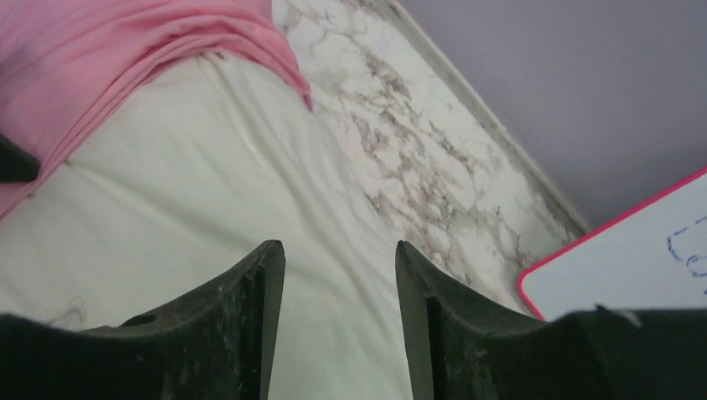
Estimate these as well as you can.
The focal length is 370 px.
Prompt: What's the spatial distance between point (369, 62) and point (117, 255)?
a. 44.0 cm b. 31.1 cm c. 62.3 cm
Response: a.

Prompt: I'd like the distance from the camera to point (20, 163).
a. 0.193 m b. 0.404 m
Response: a.

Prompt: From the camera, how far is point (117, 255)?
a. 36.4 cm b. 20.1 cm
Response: b.

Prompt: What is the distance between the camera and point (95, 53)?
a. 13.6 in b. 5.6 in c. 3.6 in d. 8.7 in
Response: d.

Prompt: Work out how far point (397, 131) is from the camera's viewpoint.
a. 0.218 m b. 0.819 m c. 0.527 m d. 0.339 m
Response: c.

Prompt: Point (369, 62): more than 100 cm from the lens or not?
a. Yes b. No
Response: b.

